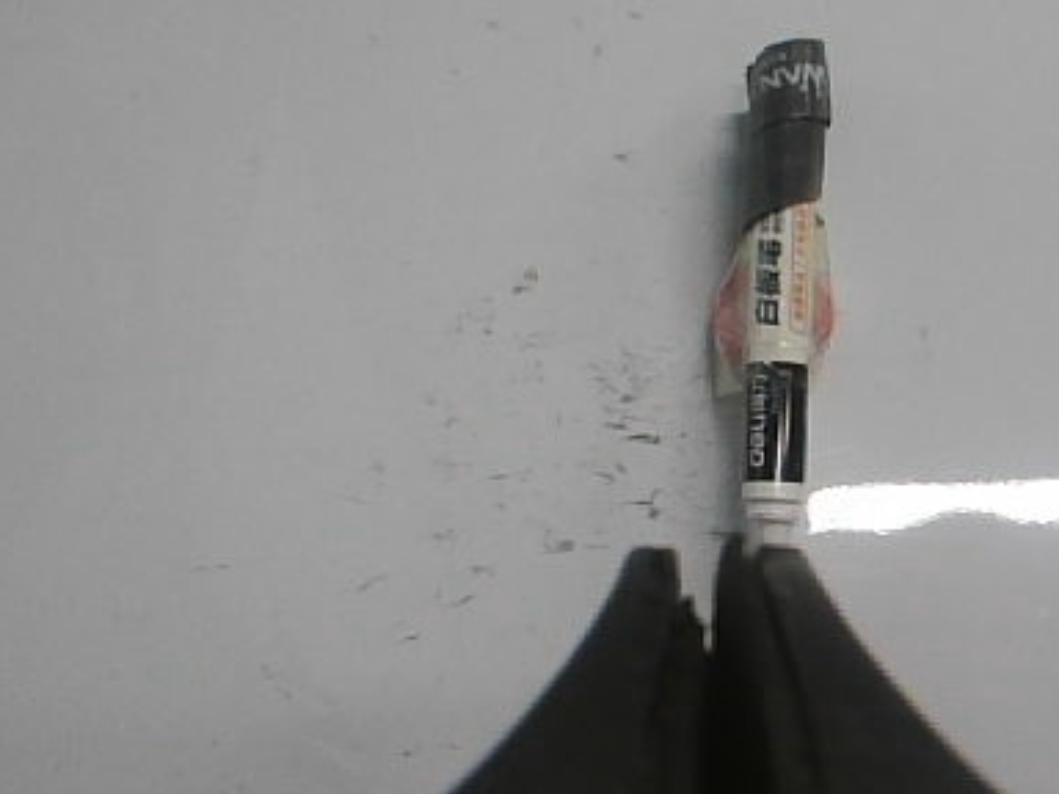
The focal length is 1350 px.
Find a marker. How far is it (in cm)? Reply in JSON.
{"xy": [770, 312], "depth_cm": 31.7}
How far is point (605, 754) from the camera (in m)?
0.085
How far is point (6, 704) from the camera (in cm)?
32.4
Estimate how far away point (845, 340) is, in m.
0.342
